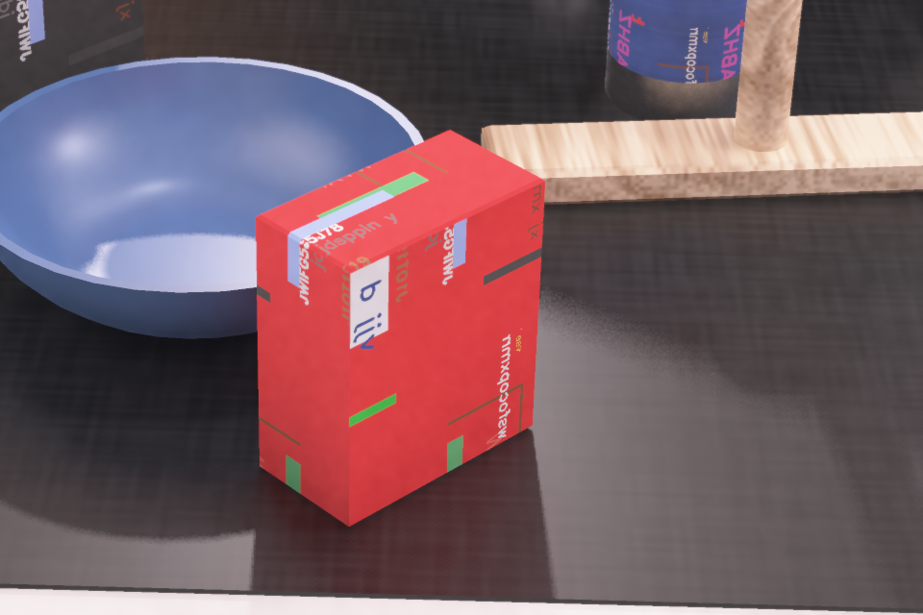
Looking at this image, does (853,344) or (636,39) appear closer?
(853,344)

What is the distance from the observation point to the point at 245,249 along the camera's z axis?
2.378ft

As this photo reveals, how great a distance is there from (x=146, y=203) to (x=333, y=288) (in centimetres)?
16.1

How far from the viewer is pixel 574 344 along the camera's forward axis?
2.287ft

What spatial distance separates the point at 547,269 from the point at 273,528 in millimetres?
137

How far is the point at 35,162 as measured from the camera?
72.9 cm

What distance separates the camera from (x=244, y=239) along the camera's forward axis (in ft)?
2.392

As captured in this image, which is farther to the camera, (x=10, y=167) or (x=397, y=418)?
(x=10, y=167)

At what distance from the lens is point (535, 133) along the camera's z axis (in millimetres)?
768

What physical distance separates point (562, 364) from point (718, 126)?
120mm

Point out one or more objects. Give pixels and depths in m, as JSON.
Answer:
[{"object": "box", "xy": [397, 323], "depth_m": 0.608}]

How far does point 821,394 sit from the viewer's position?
2.234 ft

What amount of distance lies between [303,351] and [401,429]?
3.2 centimetres

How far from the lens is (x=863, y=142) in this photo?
769 millimetres

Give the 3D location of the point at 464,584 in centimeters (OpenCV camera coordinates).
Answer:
(0.1, 6.4, 61.1)

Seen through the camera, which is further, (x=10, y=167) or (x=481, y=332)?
(x=10, y=167)

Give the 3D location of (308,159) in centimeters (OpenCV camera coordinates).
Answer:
(-4.3, -4.2, 74.6)

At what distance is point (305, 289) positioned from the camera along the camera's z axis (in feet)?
1.981
